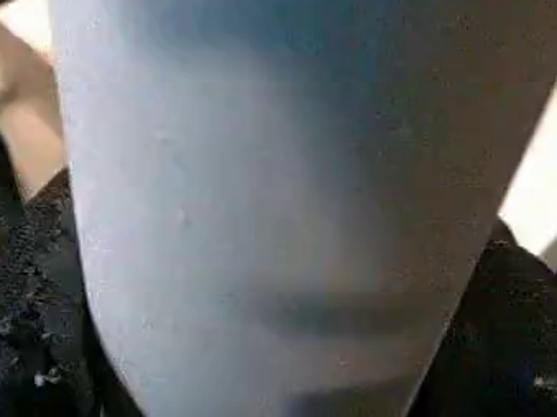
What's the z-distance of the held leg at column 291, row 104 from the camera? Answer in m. Looks like 0.047 meters.
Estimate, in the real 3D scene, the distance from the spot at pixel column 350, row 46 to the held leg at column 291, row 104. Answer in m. I'd say 0.006 meters.
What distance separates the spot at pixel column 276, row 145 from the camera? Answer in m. About 0.050 meters from the camera.
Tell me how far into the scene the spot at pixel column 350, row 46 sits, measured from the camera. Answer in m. That's 0.045 meters.
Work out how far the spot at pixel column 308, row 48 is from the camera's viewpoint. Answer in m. The camera is 0.045 meters from the spot at pixel column 308, row 48.
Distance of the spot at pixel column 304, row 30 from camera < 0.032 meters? Nope.
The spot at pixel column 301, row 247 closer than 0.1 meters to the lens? Yep.
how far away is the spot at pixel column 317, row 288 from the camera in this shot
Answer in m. 0.059 meters.
